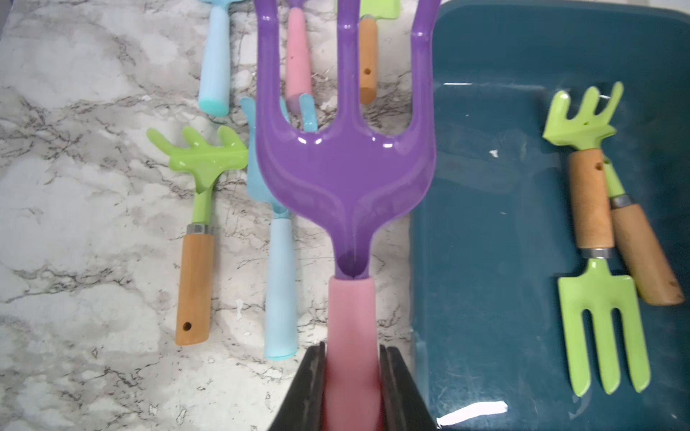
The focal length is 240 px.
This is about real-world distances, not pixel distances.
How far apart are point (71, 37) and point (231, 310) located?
312 mm

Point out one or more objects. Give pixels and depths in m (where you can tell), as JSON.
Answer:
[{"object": "purple hand rake", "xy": [347, 167]}, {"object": "green rake", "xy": [194, 230], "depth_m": 0.200}]

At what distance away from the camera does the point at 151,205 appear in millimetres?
221

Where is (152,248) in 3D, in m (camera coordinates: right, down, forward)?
(-0.174, 0.023, 0.214)

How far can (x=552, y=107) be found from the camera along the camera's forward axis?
219mm

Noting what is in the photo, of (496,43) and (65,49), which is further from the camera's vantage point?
(65,49)

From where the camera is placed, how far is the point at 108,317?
0.202 metres

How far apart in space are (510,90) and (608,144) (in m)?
0.107

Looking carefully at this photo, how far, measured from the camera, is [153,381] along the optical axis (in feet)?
0.639

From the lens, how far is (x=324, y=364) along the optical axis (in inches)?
3.23

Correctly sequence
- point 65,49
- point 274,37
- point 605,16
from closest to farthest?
point 274,37, point 605,16, point 65,49

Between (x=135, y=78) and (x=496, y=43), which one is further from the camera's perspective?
(x=135, y=78)

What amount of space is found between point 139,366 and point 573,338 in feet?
1.178

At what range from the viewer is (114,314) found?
0.666ft

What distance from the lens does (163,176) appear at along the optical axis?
22.6 centimetres

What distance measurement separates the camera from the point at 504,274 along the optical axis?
0.696ft

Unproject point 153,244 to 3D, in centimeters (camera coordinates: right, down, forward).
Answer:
(-17.3, 2.0, 21.5)

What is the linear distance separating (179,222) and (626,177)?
0.421 m
